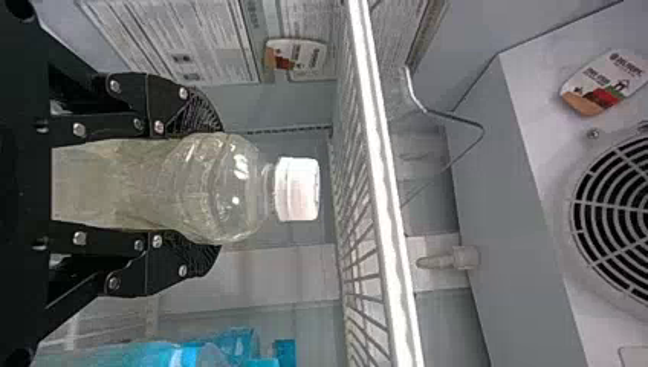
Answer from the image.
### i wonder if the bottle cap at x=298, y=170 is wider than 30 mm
No

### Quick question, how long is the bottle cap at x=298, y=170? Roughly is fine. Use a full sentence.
The longest visible dimension of the bottle cap at x=298, y=170 is 27 mm.

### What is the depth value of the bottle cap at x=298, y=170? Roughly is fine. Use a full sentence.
Looking through the camera, the bottle cap at x=298, y=170 is about 143 mm away.

